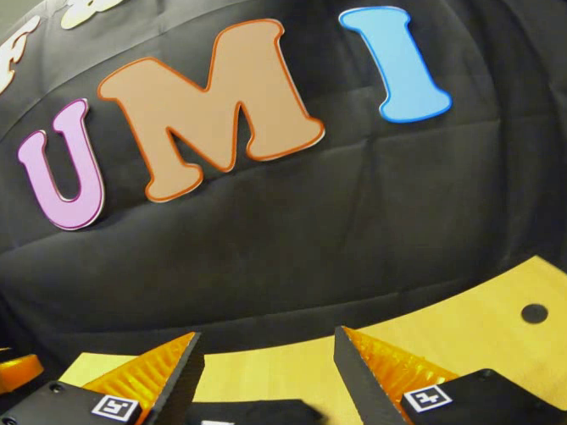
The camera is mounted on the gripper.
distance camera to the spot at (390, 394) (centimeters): 7.2
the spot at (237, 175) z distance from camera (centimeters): 46.3
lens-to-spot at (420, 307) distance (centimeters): 52.6
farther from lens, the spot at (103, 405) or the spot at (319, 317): spot at (319, 317)
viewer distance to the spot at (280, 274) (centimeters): 50.5
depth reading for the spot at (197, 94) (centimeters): 42.9
